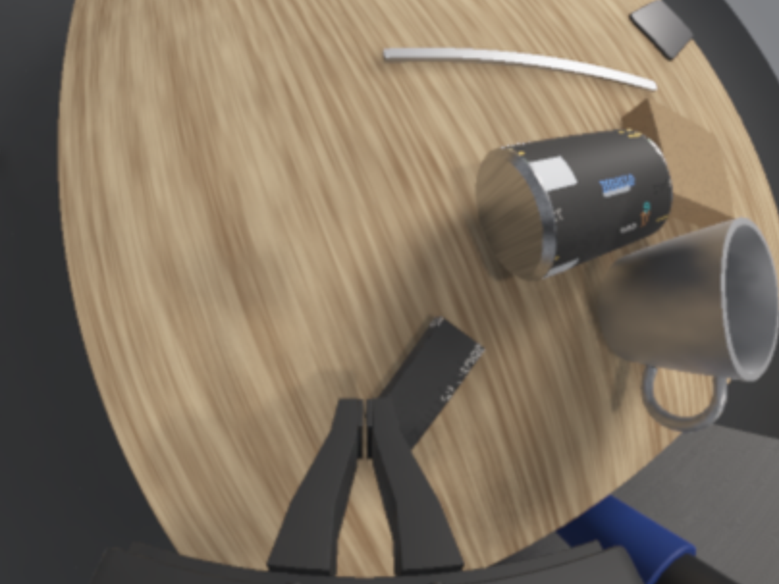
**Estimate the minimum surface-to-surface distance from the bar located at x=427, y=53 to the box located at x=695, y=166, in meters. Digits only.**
0.04

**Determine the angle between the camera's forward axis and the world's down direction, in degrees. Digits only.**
8

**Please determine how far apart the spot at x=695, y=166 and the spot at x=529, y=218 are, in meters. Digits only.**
0.20

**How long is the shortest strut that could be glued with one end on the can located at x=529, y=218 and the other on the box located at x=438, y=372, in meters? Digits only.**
0.04

